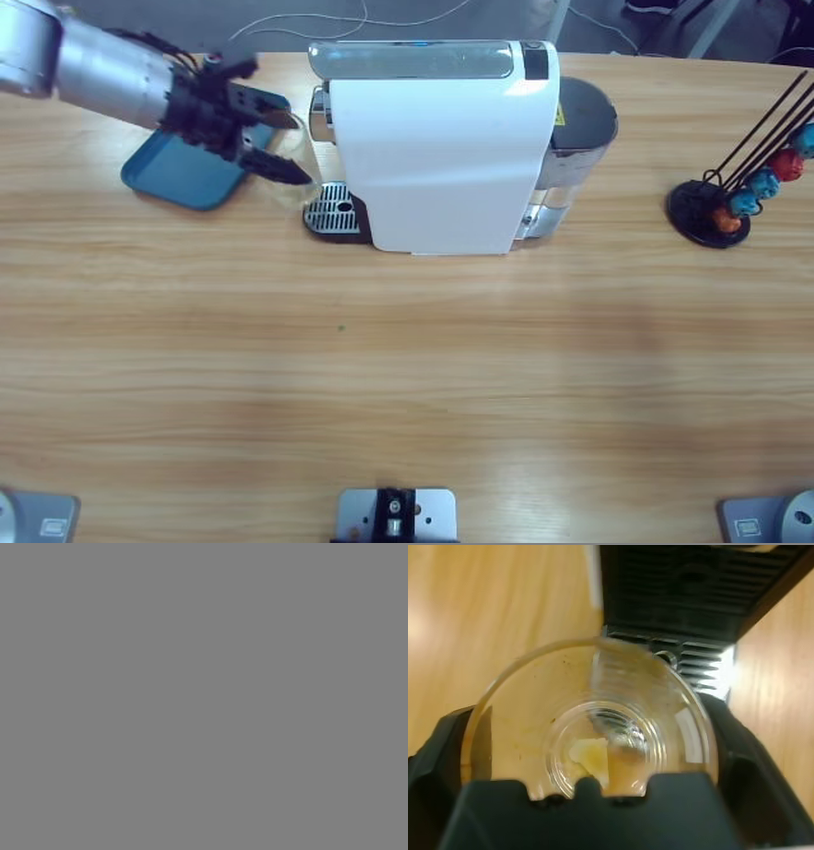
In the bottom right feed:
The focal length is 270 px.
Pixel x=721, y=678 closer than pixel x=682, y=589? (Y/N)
N
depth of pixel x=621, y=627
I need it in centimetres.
17.8 cm
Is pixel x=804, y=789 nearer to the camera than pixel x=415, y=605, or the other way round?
Pixel x=804, y=789
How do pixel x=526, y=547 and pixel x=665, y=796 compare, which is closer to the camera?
Pixel x=665, y=796
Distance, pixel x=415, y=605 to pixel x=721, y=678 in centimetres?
24.1 cm
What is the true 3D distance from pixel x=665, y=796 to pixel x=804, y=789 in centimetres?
17.8 cm
